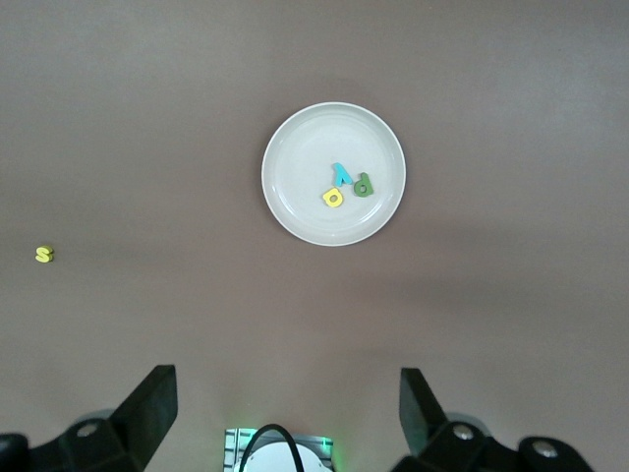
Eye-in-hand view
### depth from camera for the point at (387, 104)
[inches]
about 20.4 inches

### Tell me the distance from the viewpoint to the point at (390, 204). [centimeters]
about 53.8 centimeters

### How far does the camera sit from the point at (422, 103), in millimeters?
about 517 millimeters

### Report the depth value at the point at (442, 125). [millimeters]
about 524 millimeters

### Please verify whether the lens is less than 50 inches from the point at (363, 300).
yep

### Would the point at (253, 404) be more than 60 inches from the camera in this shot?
nope

